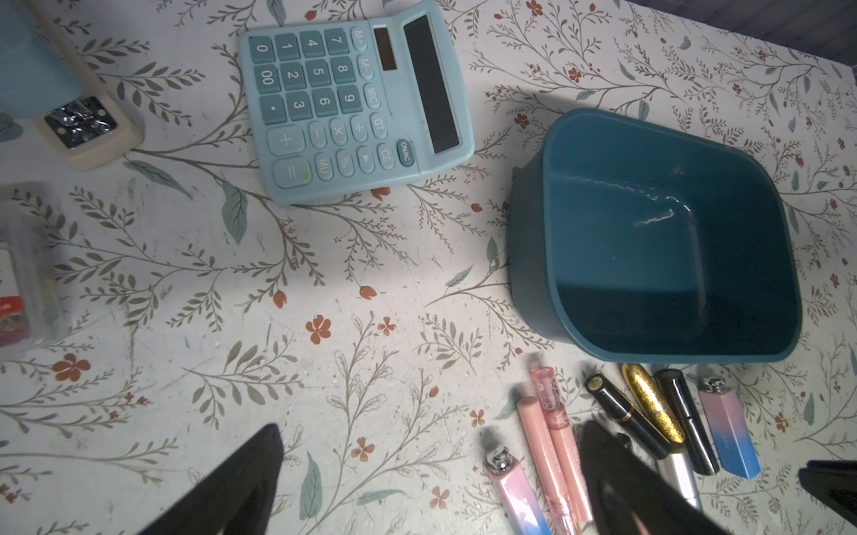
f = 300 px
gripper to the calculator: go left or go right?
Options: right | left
left
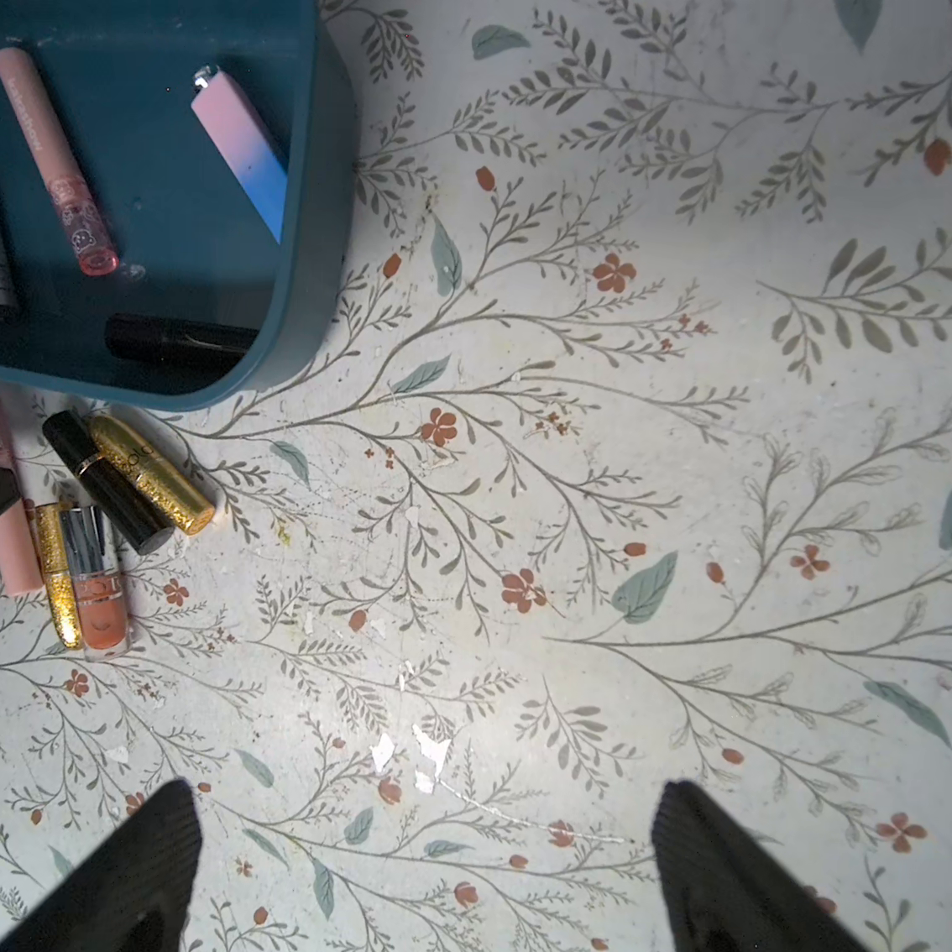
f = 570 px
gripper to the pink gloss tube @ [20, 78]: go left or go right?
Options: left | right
left
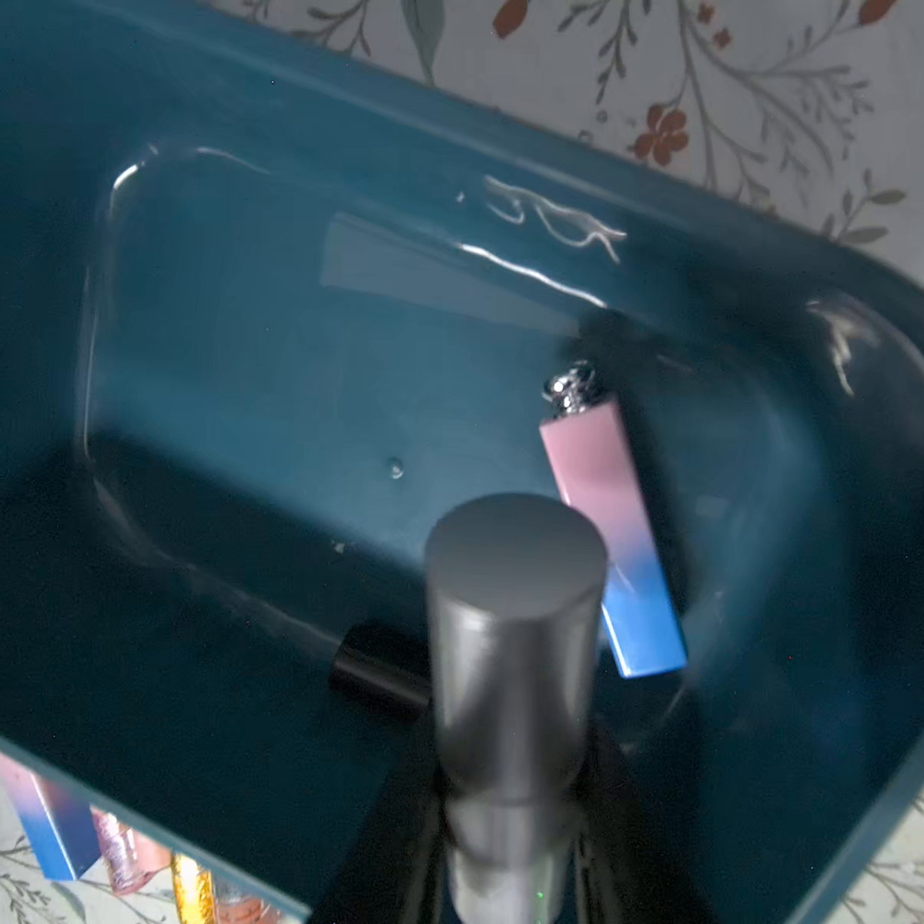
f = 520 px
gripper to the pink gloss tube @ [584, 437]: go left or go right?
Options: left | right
right
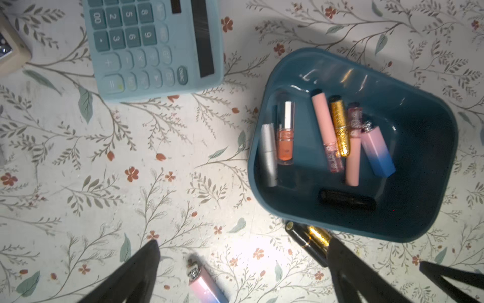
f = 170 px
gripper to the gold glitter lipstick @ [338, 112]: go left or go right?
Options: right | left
right
